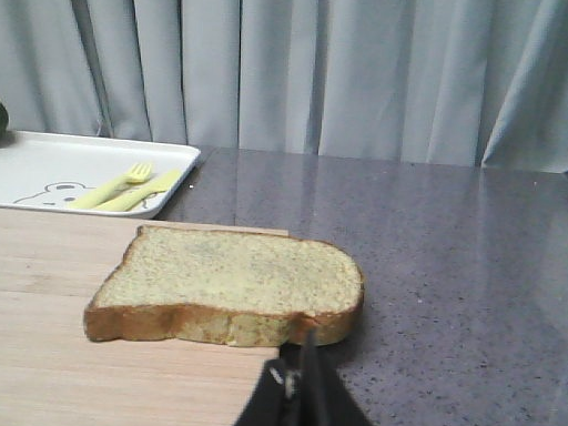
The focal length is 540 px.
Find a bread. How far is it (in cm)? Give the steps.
Pixel: (211, 286)
Opposite edges: (104, 282), (363, 291)
Size in the image = √((363 − 104)² + (291 − 282)²) = 259 px
Physical size ≈ 14.0 cm
Distance from the camera = focal length × physical size ÷ size in the image = 540 × 14.0 ÷ 259 = 29.2 cm
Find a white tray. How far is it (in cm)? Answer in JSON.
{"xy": [33, 170], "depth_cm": 57.2}
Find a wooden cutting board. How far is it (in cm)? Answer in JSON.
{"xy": [31, 395], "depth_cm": 23.0}
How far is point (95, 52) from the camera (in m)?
0.73
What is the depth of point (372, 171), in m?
0.69
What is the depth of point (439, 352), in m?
0.31
